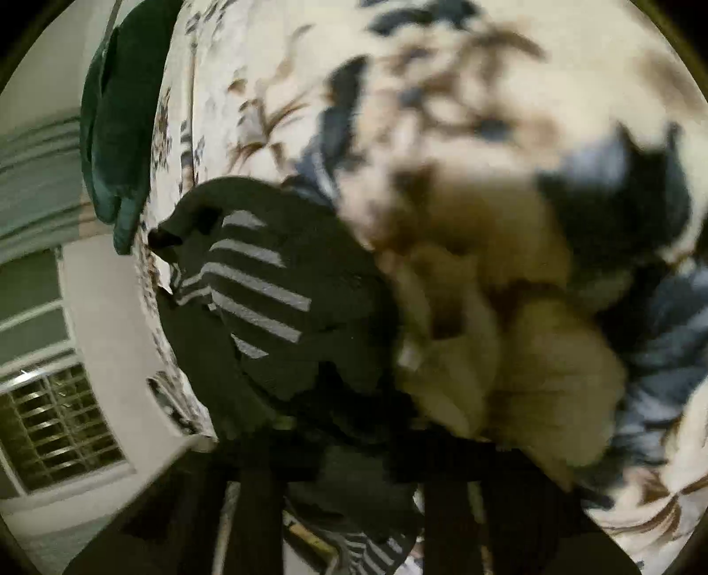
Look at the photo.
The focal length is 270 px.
From the camera, how far is point <235, 140>?
[A] 0.169 metres
[B] 0.333 metres
Answer: [A]
i need the depth for point <371, 234>
[A] 0.112 metres
[B] 0.079 metres
Answer: [A]
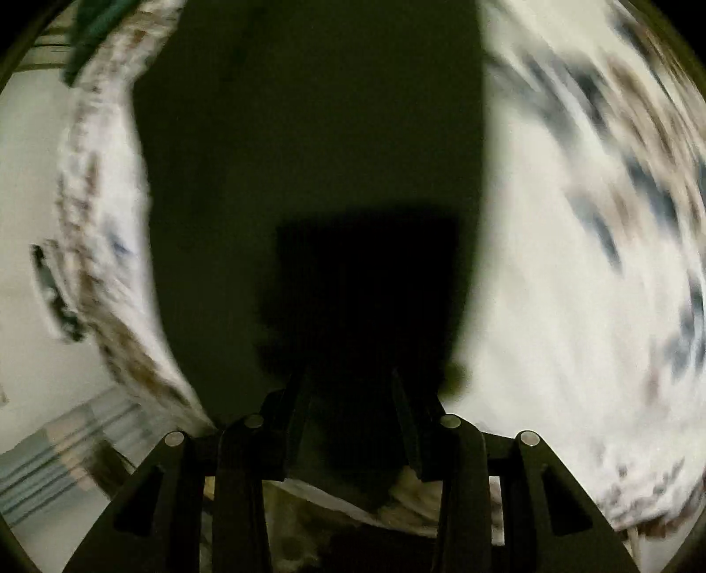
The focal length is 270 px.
From the camera, how far is point <433, 140>?
[A] 0.177 metres
[B] 0.097 metres
[C] 0.054 metres
[D] 0.029 metres
Answer: [B]
i need the depth for point <491, 213>
[A] 0.059 metres
[B] 0.034 metres
[C] 0.177 metres
[D] 0.102 metres
Answer: [D]
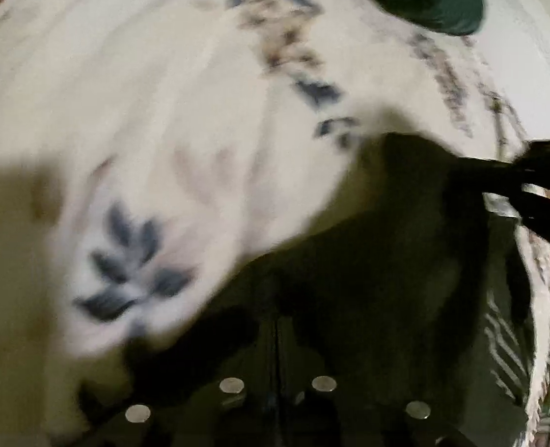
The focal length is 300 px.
From the camera, how far is point <292, 238>?
[A] 0.156 metres
[B] 0.089 metres
[C] 0.051 metres
[D] 0.029 metres
Answer: [A]
i need the depth for point <305, 274>
[A] 0.143 metres
[B] 0.096 metres
Answer: [A]
